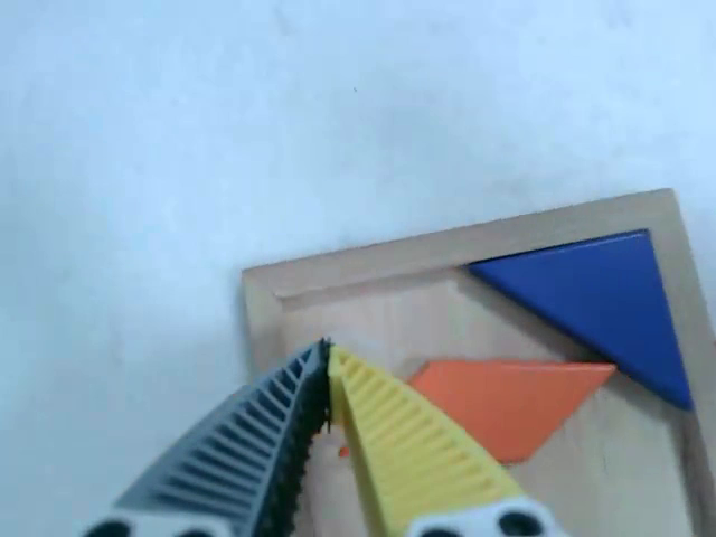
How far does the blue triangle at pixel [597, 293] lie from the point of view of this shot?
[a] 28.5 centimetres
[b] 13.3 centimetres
b
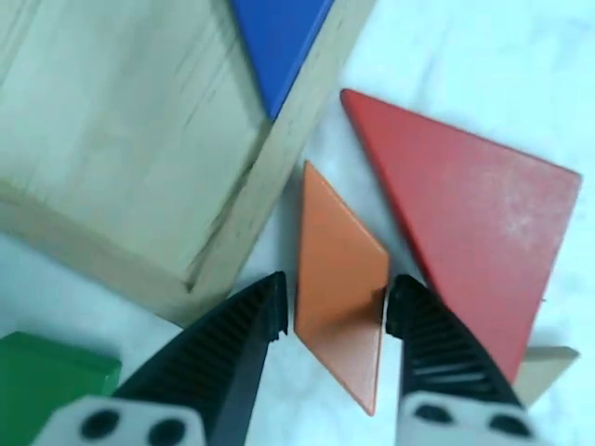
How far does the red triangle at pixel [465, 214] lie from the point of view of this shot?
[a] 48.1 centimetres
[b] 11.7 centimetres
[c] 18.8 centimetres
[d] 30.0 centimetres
b
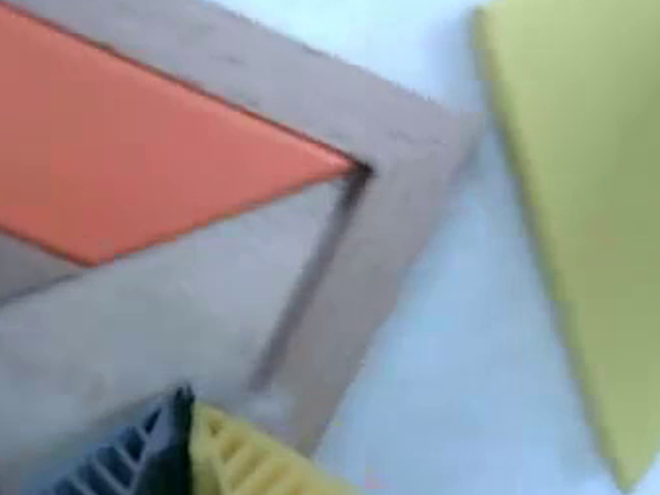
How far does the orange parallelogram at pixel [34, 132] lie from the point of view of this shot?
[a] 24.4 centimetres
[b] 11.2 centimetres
b
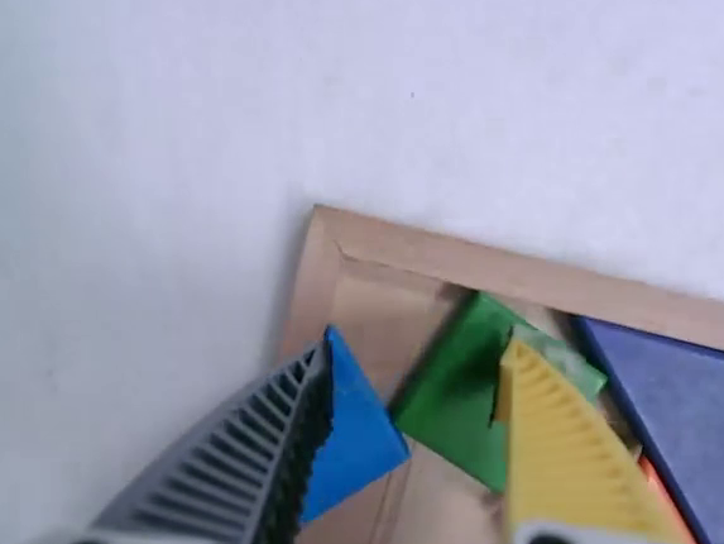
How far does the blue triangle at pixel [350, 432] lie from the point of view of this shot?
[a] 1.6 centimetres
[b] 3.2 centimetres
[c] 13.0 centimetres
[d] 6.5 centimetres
c
